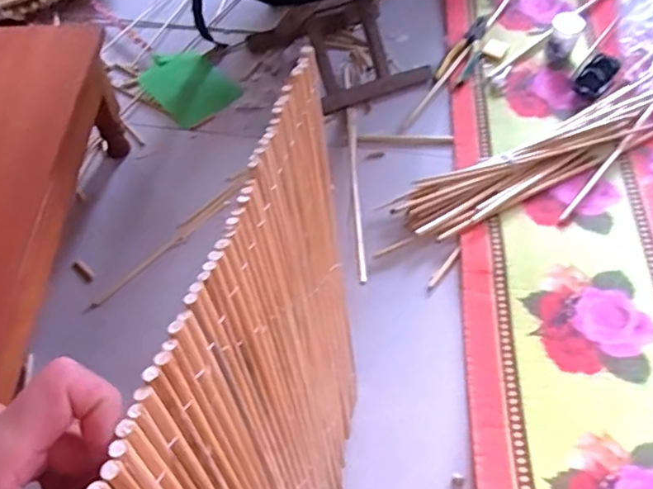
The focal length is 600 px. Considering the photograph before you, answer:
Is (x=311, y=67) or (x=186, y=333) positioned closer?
(x=186, y=333)

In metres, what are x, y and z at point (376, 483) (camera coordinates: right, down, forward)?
(0.060, 0.287, 0.734)

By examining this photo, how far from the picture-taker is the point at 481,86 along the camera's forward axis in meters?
1.070

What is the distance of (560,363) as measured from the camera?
0.787 m

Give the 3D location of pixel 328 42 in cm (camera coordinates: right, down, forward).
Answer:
(0.3, -39.1, 113.9)

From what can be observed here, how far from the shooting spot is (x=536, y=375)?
77.9 cm

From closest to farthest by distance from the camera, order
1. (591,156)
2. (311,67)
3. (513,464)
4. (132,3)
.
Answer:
(311,67)
(513,464)
(591,156)
(132,3)

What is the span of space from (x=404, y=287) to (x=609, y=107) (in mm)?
482

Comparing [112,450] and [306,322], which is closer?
[112,450]

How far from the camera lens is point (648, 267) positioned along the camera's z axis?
867 millimetres

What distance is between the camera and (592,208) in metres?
0.920

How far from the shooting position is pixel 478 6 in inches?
46.93

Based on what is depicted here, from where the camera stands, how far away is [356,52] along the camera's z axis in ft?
3.746

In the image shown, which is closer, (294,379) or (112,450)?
(112,450)

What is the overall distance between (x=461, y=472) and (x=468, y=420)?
0.064 meters

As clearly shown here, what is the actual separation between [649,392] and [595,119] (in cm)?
45.4

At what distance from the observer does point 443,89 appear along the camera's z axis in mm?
1071

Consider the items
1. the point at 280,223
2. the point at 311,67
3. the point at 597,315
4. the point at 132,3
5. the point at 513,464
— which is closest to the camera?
the point at 280,223

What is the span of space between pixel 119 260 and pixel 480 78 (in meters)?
0.704

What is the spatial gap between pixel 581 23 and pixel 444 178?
424 mm

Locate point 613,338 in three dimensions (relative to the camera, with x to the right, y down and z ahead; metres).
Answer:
(0.379, 0.123, 0.804)

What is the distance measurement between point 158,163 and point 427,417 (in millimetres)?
595

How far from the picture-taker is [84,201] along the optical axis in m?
0.962
